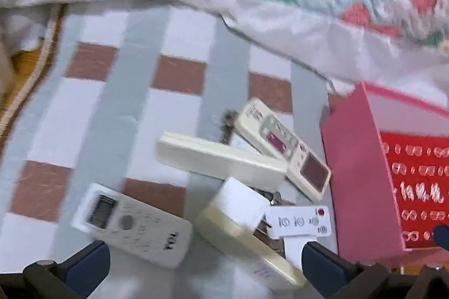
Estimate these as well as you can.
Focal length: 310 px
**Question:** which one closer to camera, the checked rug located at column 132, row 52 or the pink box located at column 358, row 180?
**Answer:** the pink box

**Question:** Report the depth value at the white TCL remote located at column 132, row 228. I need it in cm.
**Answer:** 31.1 centimetres

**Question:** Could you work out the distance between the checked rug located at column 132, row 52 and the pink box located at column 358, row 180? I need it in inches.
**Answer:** 14.0 inches

